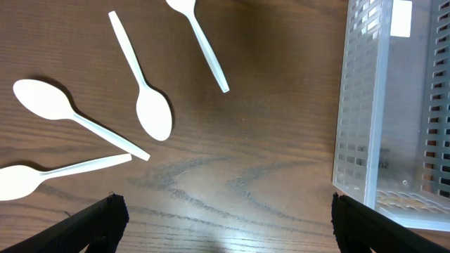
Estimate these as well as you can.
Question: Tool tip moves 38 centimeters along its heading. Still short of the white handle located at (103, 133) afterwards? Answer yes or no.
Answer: No.

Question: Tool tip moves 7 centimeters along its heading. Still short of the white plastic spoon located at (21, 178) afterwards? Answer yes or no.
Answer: Yes.

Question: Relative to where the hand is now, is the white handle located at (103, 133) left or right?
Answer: left

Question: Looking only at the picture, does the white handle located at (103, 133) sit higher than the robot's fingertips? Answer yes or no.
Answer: Yes.

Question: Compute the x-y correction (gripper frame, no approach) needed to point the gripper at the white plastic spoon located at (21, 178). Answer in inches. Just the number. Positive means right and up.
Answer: (-9.7, -4.0)

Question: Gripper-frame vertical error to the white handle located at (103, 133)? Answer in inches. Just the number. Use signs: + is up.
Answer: -2.2

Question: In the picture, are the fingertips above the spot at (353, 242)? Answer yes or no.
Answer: Yes.

